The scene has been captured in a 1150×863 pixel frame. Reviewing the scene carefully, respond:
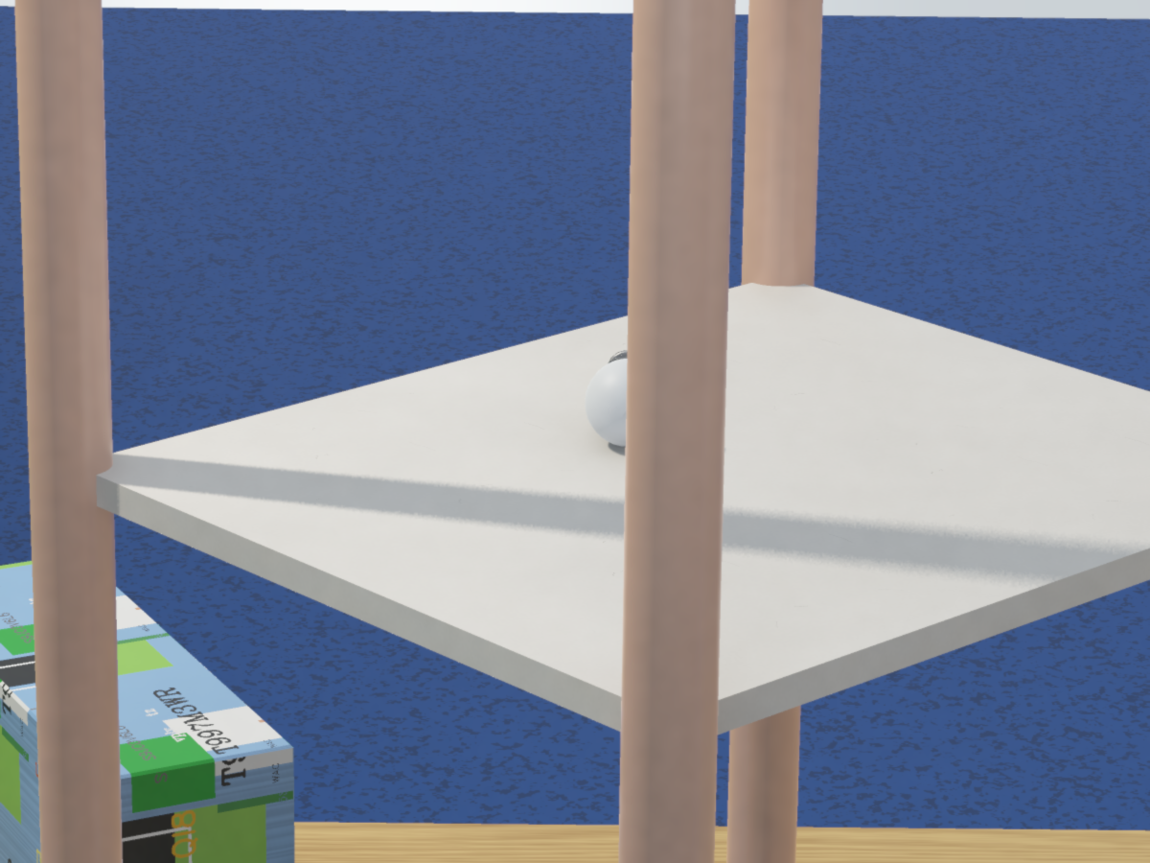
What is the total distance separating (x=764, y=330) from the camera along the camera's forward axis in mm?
1178

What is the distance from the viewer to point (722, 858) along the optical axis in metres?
1.634

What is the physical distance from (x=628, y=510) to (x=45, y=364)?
208 millimetres

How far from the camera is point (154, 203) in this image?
473.0 centimetres

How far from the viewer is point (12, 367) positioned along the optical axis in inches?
164.46

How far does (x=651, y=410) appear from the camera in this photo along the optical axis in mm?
886

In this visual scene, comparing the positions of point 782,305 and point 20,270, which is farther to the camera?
point 20,270

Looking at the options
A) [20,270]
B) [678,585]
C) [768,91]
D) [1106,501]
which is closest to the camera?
[678,585]

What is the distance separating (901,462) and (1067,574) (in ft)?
0.277

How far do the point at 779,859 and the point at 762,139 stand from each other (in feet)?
0.724

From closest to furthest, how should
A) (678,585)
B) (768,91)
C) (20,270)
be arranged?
(678,585), (768,91), (20,270)

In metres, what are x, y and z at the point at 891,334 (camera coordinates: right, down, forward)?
(0.087, -0.027, 1.176)

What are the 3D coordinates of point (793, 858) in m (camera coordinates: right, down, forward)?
(0.065, 0.127, 1.280)

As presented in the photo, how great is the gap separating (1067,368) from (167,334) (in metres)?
3.183

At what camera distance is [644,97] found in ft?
2.843

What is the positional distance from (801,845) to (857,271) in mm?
2897

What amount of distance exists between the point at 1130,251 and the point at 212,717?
3.475m

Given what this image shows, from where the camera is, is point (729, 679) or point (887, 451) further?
point (887, 451)

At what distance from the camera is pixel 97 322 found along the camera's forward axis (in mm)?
1048

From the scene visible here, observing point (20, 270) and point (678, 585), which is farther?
point (20, 270)

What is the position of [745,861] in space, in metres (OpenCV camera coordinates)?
(0.051, 0.128, 1.276)

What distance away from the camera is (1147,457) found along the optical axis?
3.547 feet

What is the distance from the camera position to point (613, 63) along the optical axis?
5.354 meters
